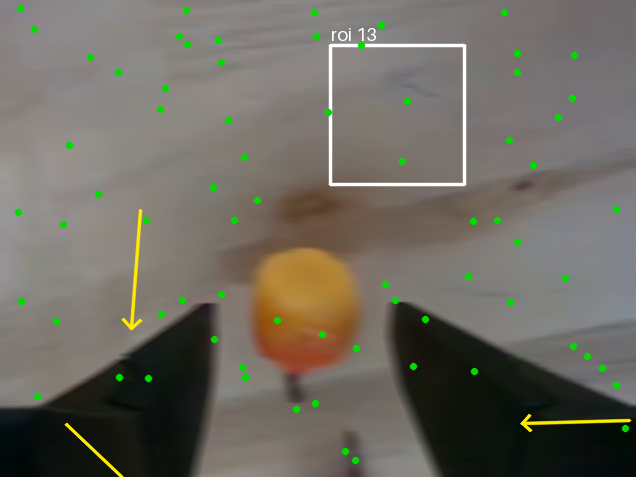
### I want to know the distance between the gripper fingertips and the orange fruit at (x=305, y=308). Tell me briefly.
The orange fruit at (x=305, y=308) sits 10 millimeters from the gripper's fingertips.

